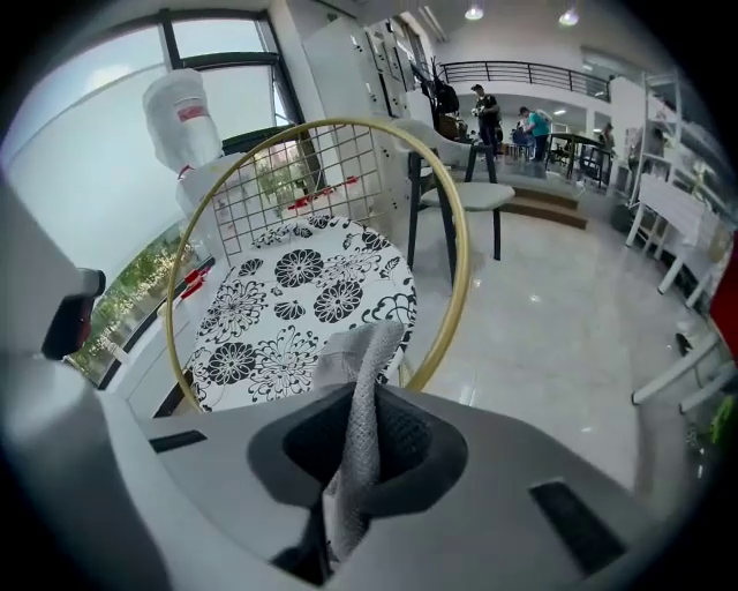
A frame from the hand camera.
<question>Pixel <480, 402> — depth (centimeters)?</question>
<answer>48 centimeters</answer>
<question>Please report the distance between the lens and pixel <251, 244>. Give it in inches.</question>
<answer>13 inches</answer>
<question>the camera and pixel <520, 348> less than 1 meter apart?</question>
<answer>yes</answer>
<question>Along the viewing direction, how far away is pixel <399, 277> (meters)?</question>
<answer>0.22 meters</answer>
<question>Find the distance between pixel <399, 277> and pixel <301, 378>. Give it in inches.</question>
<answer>7 inches</answer>
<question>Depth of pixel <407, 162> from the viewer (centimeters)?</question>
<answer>57 centimeters</answer>
